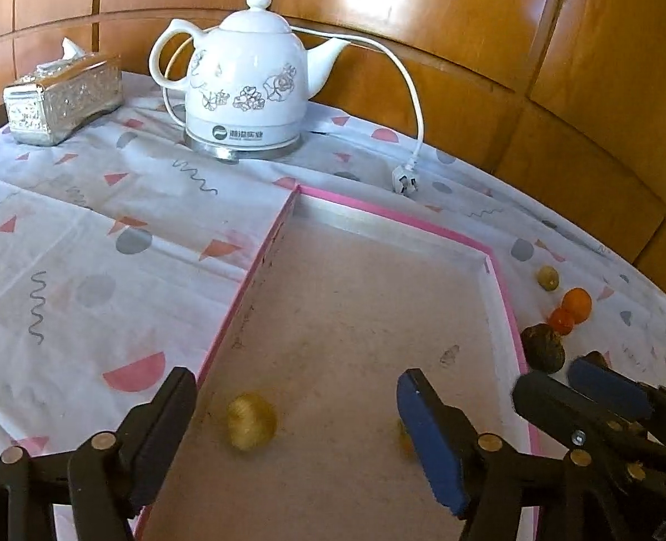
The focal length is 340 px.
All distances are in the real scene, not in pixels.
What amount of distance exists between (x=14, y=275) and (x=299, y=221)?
0.246m

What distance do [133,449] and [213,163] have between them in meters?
0.323

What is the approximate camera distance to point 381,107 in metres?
0.458

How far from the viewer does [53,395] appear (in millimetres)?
130

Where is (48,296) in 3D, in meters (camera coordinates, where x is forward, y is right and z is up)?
(0.174, -0.194, -0.017)

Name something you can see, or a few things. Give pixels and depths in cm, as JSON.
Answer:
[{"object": "white floral ceramic kettle", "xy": [246, 85], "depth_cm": 30.4}, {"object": "silver tissue box", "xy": [63, 99], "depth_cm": 30.1}, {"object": "small round yellow-green fruit", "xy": [250, 421], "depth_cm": 13.4}, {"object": "table", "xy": [38, 249], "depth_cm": 19.9}, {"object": "shallow pink-rimmed rectangular tray", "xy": [501, 282], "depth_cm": 26.3}]

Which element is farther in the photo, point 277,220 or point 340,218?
point 340,218

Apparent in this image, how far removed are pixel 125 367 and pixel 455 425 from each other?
170mm

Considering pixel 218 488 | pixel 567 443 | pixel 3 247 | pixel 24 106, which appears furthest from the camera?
pixel 24 106

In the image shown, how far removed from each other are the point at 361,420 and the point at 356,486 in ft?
0.125

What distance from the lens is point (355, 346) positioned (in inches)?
8.31

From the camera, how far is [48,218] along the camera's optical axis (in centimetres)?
22.5

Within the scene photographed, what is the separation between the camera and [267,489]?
0.440ft

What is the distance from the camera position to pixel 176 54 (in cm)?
38.6

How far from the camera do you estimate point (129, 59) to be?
0.466 meters

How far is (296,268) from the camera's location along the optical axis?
0.248 metres

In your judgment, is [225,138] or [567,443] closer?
[567,443]

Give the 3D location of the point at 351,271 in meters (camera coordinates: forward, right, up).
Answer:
(0.260, 0.014, -0.001)
